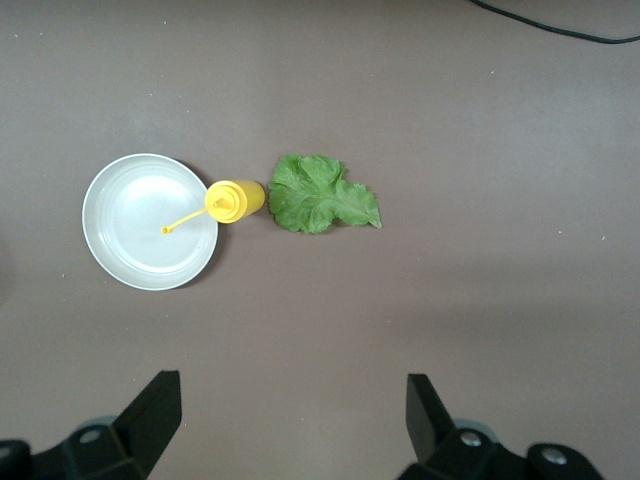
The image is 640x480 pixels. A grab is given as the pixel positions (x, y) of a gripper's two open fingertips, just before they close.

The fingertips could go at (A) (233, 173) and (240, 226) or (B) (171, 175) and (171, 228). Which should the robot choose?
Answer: A

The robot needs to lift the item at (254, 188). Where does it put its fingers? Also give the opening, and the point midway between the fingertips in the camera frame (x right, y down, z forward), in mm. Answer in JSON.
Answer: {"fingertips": [[220, 174], [228, 228]], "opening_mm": 62, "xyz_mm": [-114, -46, 447]}

